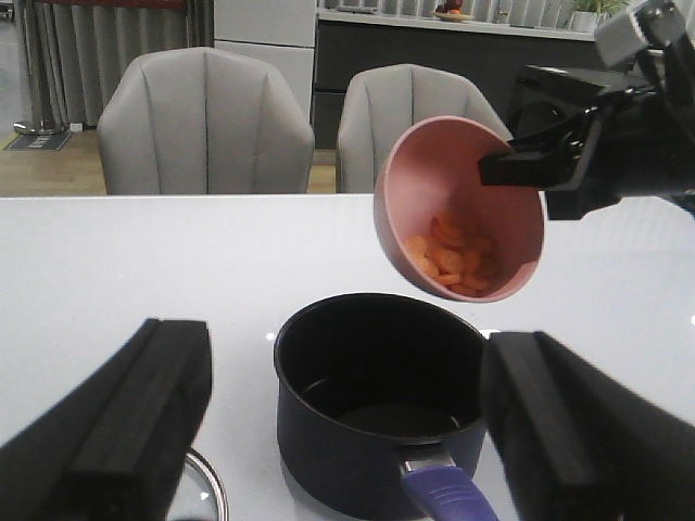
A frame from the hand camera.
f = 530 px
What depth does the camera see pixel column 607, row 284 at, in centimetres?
71.2

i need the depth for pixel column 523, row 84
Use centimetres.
229.4

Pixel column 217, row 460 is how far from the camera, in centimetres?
40.0

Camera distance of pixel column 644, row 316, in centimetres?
64.8

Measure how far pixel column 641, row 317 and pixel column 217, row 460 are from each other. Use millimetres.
515

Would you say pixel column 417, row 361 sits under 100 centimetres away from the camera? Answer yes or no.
yes

